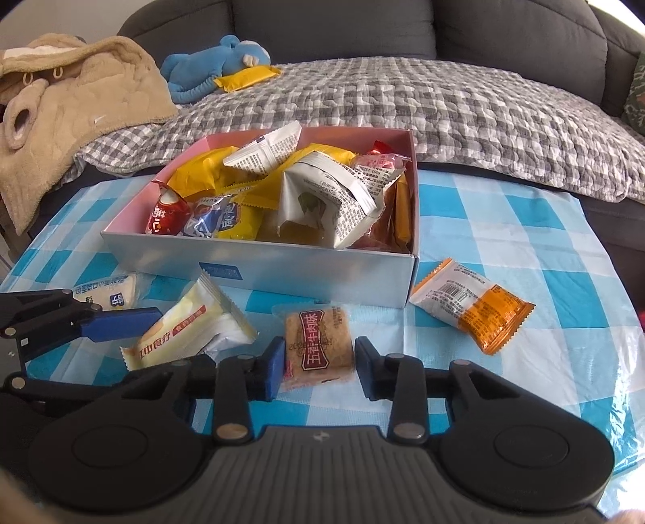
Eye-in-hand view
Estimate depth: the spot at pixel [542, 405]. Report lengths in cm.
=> 5.4 centimeters
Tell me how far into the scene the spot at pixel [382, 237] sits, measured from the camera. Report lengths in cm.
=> 17.8 centimeters
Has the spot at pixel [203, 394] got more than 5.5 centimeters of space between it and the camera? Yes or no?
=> yes
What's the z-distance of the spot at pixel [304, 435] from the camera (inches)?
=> 2.2 inches
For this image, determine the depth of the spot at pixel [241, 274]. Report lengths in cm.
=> 19.6 centimeters
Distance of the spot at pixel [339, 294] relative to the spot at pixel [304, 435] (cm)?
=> 13.5 centimeters
